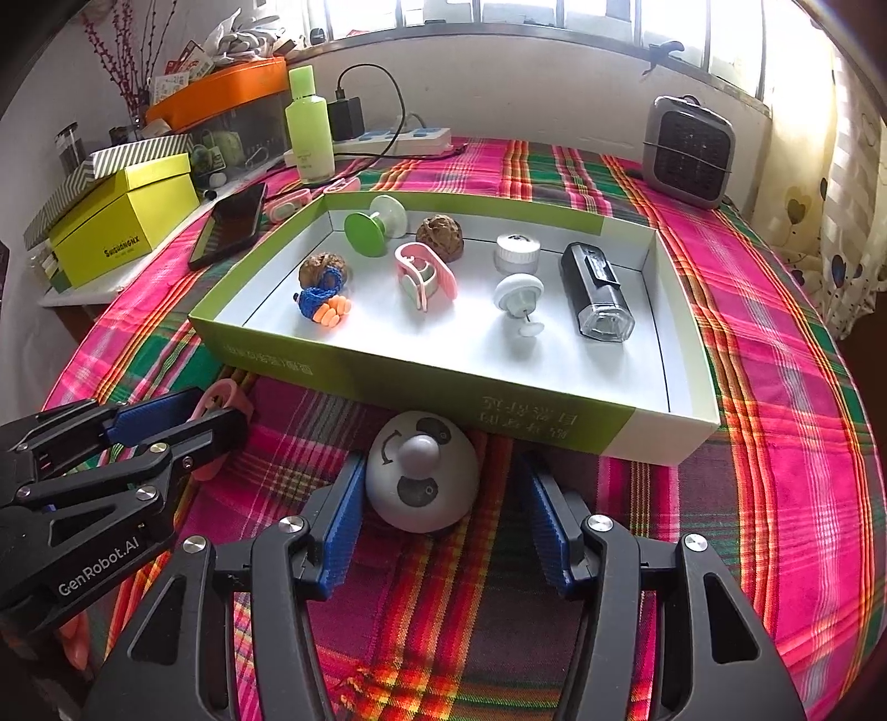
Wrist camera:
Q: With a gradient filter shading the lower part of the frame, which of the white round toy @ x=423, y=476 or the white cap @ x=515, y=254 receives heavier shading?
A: The white round toy
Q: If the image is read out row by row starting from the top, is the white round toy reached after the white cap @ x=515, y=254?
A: Yes
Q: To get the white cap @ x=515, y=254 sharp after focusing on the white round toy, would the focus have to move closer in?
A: No
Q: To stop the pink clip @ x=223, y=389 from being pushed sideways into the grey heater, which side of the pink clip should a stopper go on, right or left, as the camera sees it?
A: Right
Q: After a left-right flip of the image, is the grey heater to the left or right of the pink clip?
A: Left
